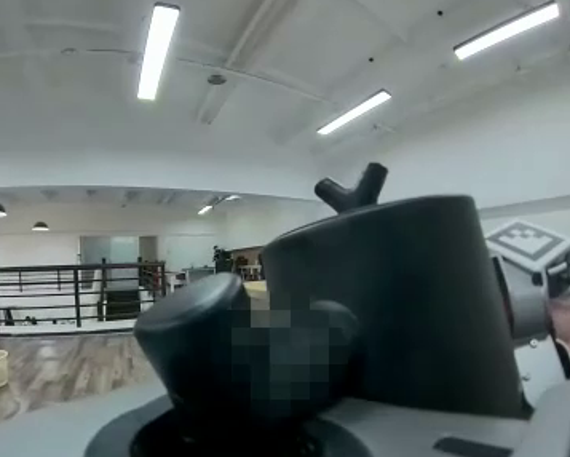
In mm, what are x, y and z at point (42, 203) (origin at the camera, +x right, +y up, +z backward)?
(-5318, 704, -3663)

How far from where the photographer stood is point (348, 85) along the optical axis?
3513 millimetres

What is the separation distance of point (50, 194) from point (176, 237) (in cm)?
309.3

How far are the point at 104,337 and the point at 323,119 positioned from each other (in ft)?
15.91

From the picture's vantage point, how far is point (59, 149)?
2.43 metres

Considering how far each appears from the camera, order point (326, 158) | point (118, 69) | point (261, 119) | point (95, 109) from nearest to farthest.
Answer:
point (118, 69) < point (95, 109) < point (261, 119) < point (326, 158)

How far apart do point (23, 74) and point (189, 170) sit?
9.448ft

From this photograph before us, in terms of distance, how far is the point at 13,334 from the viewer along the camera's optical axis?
168.4 cm

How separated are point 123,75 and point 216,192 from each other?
2269 millimetres

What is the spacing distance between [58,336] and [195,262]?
3.49 meters

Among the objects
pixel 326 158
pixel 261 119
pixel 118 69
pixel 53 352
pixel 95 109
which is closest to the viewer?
pixel 53 352

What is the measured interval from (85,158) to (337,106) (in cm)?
394.0

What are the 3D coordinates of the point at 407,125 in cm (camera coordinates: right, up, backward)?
(223.4, 181.1, -418.1)

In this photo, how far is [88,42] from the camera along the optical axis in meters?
1.89

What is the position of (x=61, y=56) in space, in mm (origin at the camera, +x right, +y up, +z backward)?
(-2573, 2294, -1844)

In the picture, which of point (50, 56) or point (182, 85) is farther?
point (182, 85)

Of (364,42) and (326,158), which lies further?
(326,158)

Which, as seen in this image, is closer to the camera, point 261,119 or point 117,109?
point 117,109

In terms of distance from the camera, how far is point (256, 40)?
2582 millimetres

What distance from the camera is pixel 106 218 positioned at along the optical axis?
14.738ft

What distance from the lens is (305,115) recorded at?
4197 mm

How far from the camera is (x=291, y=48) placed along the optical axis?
9.117 ft

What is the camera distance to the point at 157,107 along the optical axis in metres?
3.33
